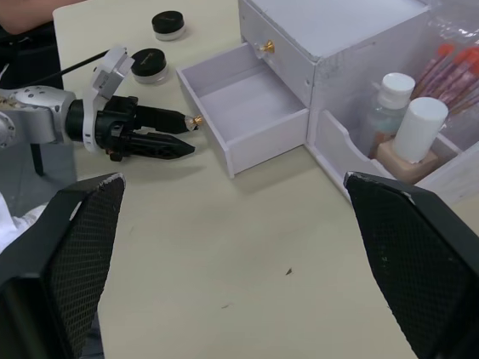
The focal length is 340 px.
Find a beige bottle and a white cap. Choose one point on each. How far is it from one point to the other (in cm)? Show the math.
Beige bottle: at (406, 155), depth ≈ 24.6 cm
White cap: at (426, 112), depth ≈ 22.0 cm
Offset in the image plane ≈ 2.9 cm
Depth offset = 24.6 − 22.0 = 2.6 cm
Total distance = √(offset in the image plane² + depth offset²) = √(2.9² + 2.6²) = 3.9 cm
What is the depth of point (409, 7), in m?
0.289
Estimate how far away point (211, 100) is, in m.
0.411
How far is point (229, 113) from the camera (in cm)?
39.2
